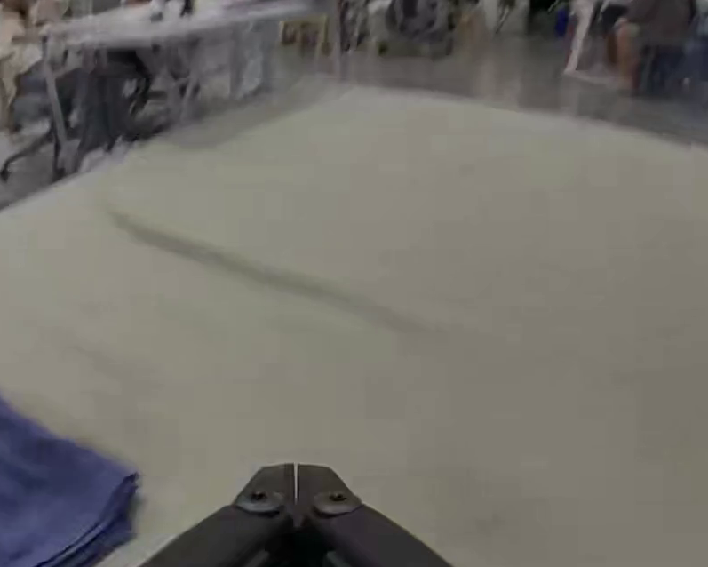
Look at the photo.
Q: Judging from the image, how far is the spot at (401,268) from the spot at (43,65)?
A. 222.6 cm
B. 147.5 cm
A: A.
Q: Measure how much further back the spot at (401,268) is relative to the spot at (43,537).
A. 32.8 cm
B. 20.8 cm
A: A.
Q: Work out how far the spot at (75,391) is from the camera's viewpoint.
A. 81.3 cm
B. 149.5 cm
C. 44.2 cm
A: C.
